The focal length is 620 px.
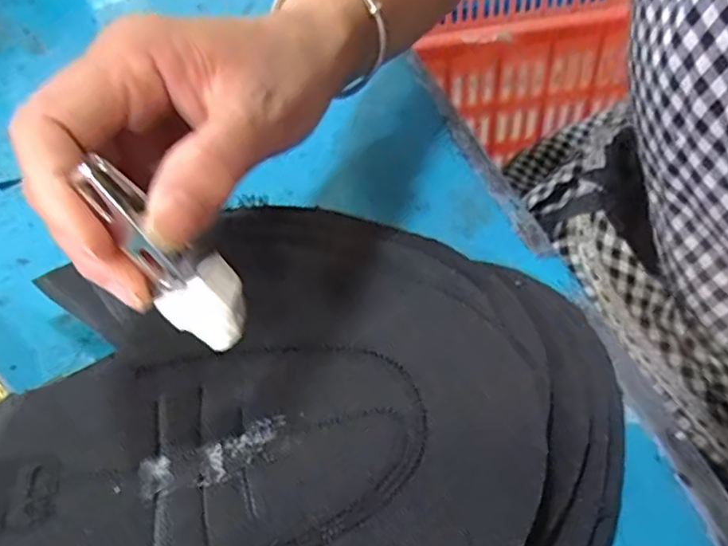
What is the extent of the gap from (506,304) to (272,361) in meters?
0.10

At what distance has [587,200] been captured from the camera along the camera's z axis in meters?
0.33

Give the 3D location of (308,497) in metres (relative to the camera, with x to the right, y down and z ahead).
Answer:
(-0.017, 0.069, 0.189)

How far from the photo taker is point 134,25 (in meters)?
0.19

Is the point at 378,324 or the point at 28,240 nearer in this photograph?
the point at 378,324

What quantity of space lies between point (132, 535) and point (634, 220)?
28.1 cm

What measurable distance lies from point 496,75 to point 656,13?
440 millimetres

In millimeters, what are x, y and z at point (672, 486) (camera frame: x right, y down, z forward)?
(103, 71, 206)

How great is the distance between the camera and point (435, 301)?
0.790ft

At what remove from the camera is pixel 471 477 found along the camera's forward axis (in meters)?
0.19

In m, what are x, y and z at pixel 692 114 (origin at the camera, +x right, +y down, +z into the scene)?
(0.118, -0.057, 0.221)

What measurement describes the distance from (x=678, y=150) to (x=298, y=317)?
0.525ft

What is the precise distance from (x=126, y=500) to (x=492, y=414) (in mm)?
119

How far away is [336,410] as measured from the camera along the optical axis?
8.23 inches

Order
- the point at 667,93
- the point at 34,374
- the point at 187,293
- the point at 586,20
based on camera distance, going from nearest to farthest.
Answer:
1. the point at 187,293
2. the point at 667,93
3. the point at 34,374
4. the point at 586,20

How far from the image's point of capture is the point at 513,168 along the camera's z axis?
1.507 ft

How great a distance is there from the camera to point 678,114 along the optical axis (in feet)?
0.75

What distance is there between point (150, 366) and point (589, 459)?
15.8cm

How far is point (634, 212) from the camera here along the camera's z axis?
0.33 metres

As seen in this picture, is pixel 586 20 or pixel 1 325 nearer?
pixel 1 325

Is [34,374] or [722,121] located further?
[34,374]

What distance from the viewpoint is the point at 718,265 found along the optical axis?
10.11 inches

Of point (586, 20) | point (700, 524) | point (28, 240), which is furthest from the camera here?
point (586, 20)
